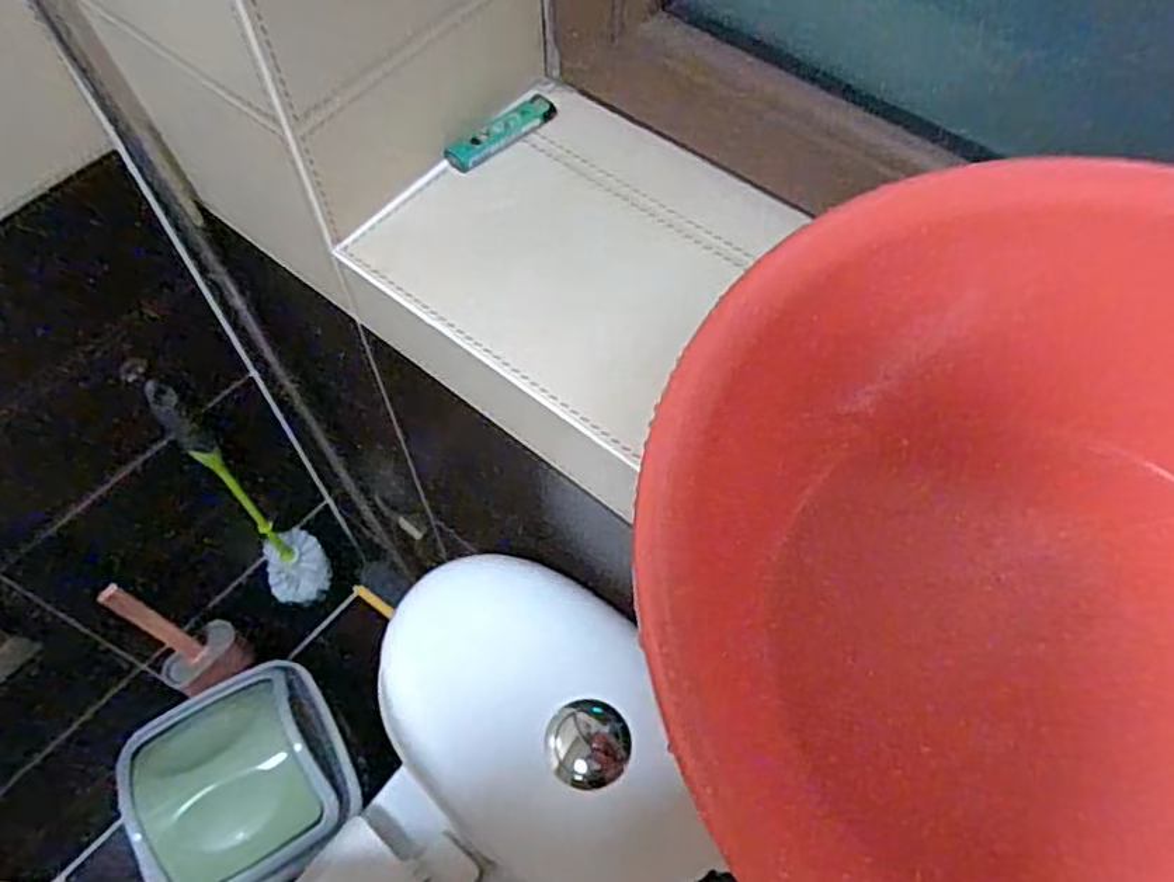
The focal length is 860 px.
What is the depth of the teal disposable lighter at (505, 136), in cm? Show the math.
Opposite edges: (448, 164), (551, 101)
Real size across the line of sight ≈ 7.8 cm
Size in pixels = √((551 - 448)² + (164 - 101)²) = 121 px
Depth = focal length · real size / size in pixels = 860 · 7.8 / 121 = 55.4 cm
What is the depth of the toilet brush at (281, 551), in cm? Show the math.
Opposite edges: (158, 380), (307, 605)
Real size across the line of sight ≈ 30.4 cm
Size in pixels = √((307 - 158)² + (605 - 380)²) = 270 px
Depth = focal length · real size / size in pixels = 860 · 30.4 / 270 = 96.8 cm
